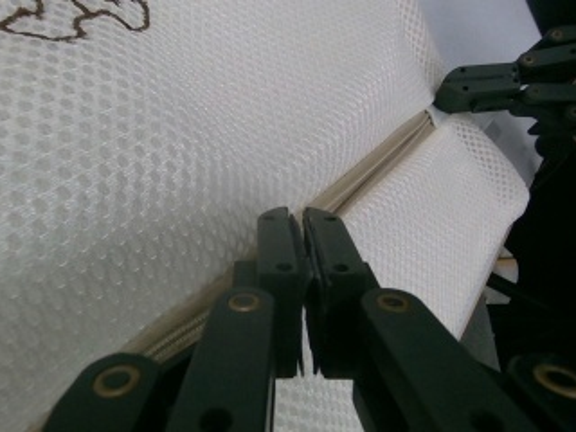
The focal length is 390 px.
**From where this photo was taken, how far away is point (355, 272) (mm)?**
roughly 78 mm

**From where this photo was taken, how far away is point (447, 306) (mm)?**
roughly 190 mm

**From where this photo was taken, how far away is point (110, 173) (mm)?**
roughly 103 mm

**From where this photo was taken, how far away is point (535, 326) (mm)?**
roughly 1082 mm

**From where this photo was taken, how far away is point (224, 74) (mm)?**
roughly 145 mm

